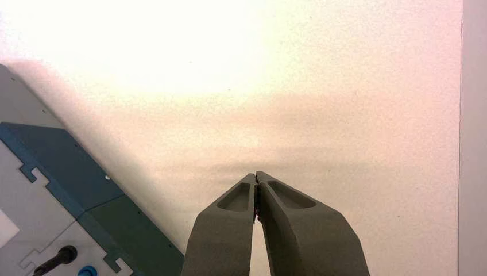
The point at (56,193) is 8.6 centimeters above the table.
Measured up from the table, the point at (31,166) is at 8.6 centimeters.
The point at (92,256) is 8.5 centimeters above the table.
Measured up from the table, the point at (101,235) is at 8.3 centimeters.
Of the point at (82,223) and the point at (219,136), the point at (82,223) is higher.
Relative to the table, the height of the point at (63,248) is 8.8 centimeters.
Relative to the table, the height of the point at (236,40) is 0.0 centimeters.
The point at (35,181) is 8.6 centimeters above the table.
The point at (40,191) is 8.6 centimeters above the table.
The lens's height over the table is 28.2 centimeters.
